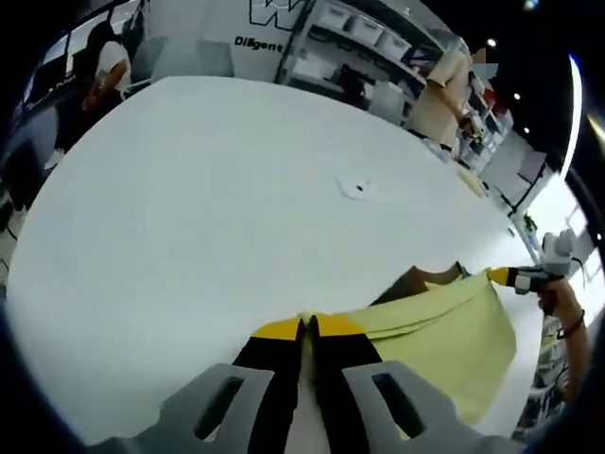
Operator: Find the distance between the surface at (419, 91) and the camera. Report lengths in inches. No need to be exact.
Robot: 81
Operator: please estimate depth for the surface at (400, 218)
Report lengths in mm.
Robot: 261
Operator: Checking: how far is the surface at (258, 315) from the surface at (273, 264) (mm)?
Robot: 43
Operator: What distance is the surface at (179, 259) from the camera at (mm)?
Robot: 126
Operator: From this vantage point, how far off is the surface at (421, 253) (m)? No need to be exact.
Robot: 0.23
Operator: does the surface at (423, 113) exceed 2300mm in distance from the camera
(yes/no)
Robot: no
